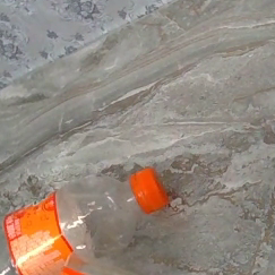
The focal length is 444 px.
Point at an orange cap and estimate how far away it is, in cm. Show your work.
Pixel: (146, 188)
Opposite edges: (138, 171), (158, 210)
Size in the image = sqrt((158 - 138)**2 + (210 - 171)**2) = 44 px
Physical size ~ 3.1 cm
Depth = focal length * physical size / size in the image = 444 * 3.1 / 44 = 31.3 cm
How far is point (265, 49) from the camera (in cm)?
36.3
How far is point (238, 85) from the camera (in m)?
0.356
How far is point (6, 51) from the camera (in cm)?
54.2
